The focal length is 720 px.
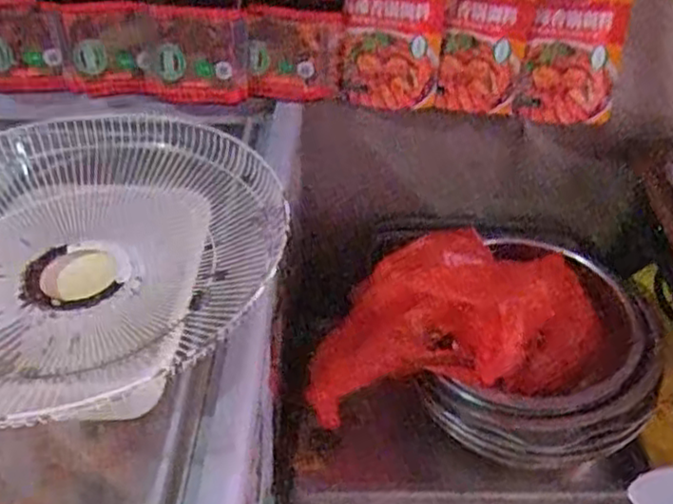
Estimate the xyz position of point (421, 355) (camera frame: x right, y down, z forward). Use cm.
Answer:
(12.2, 14.7, 103.0)

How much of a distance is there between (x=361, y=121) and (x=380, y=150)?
70 mm

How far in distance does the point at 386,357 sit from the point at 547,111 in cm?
44.7

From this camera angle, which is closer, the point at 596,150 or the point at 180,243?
the point at 180,243

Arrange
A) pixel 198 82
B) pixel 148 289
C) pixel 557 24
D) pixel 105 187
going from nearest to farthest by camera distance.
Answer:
pixel 148 289 → pixel 105 187 → pixel 557 24 → pixel 198 82

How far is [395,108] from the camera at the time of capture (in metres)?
1.143

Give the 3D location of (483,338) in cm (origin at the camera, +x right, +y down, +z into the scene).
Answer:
(20.4, 12.0, 99.5)

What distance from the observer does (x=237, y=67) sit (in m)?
1.105

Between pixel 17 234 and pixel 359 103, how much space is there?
54.7 centimetres

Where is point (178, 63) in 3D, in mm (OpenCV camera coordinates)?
(-240, -289, 1106)

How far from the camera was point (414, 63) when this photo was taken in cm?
106.9

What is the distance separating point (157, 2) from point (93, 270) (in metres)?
0.529

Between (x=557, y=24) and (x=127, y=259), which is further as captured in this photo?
(x=557, y=24)

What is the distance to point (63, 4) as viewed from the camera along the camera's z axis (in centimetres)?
116.6

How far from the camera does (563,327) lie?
105.4 cm

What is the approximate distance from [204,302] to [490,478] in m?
0.552

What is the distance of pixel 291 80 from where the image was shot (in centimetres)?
112.5

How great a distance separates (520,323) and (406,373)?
17.8 centimetres

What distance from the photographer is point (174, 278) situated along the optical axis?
0.772m

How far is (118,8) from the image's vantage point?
3.794 feet

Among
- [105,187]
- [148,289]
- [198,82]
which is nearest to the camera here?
[148,289]

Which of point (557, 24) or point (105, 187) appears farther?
point (557, 24)

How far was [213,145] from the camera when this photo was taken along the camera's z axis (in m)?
0.874
